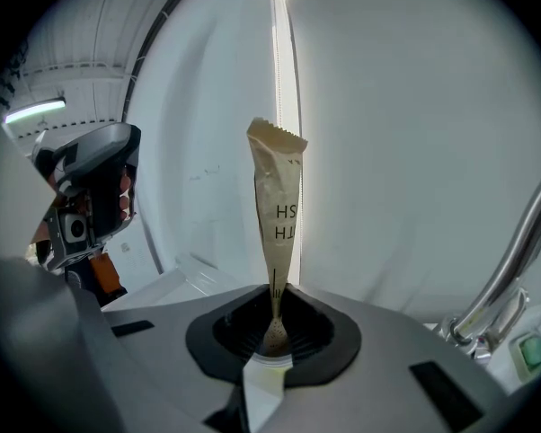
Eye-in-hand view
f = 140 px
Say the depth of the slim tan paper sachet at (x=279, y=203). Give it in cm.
7.6 cm
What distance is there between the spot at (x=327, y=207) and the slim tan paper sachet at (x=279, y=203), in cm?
22.8 cm
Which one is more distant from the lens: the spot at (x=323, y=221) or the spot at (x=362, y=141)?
The spot at (x=323, y=221)
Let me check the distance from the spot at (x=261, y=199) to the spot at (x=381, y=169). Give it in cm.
25.3 cm
